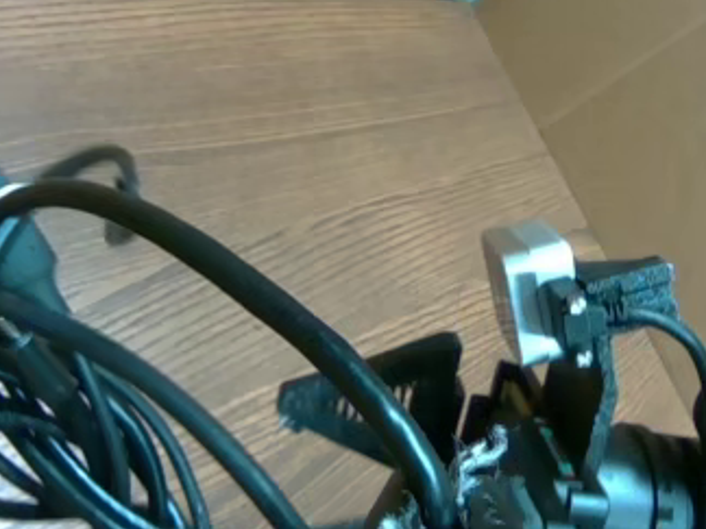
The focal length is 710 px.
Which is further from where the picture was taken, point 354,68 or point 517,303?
point 354,68

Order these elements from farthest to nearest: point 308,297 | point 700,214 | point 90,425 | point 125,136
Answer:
point 700,214 → point 308,297 → point 125,136 → point 90,425

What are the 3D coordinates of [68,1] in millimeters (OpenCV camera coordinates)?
(-238, -224, 635)

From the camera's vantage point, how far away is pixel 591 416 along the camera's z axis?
226 millimetres

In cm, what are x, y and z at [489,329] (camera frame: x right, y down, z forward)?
(15.2, 7.2, 77.7)

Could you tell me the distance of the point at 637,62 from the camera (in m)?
0.88

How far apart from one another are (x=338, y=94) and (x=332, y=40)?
0.254 feet

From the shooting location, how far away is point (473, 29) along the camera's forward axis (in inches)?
39.73

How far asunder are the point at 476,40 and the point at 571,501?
896 millimetres

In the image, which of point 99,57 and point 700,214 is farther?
point 700,214

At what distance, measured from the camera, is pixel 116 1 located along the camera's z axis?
66.3 centimetres

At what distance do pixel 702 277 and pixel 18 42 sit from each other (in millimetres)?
812

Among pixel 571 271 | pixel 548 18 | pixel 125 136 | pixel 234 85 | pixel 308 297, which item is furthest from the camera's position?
pixel 548 18

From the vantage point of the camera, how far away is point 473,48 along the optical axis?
98.8 cm

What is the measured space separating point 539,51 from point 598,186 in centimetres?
20.8

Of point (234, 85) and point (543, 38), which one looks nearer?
point (234, 85)

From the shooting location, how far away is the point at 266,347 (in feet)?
2.00

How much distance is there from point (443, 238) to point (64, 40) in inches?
16.15

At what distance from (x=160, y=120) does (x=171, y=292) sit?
0.16 metres

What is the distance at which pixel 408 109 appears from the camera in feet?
2.77

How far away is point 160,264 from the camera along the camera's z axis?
584 millimetres

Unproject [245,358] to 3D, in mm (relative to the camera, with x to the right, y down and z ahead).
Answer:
(-85, 76, 594)

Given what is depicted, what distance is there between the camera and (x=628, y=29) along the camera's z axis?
2.857ft
